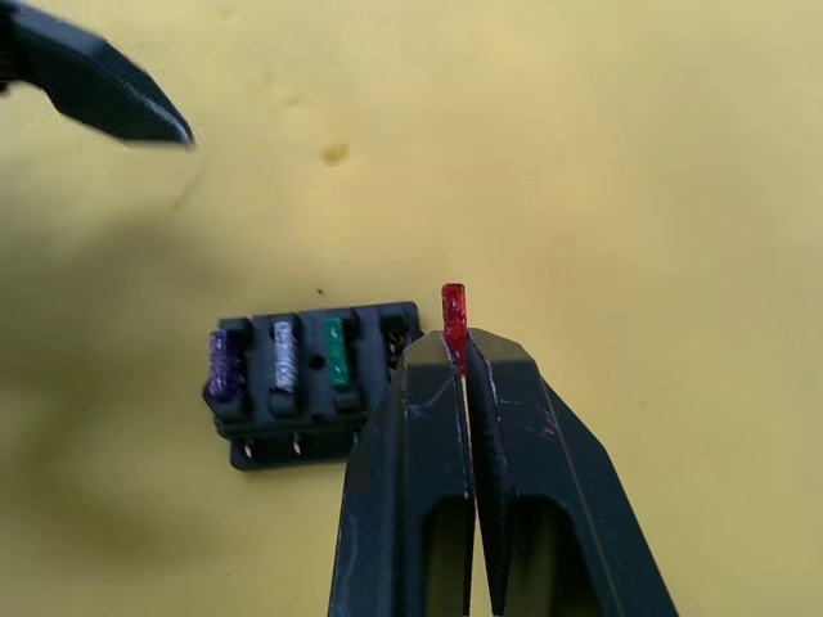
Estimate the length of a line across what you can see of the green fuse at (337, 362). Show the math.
True size ≈ 2.1 cm
Edges: (331, 318), (341, 389)
Apparent size = √((341 − 331)² + (389 − 318)²) = 72 px
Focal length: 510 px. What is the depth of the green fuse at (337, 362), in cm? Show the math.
Distance = focal length × true size ÷ apparent size = 510 × 2.1 ÷ 72 = 14.9 cm
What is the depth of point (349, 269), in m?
0.19
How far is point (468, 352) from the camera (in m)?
0.09
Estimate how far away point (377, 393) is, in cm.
14.9
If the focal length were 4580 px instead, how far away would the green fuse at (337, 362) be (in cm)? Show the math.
Distance = focal length × true size ÷ apparent size = 4580 × 2.1 ÷ 72 = 133.6 cm
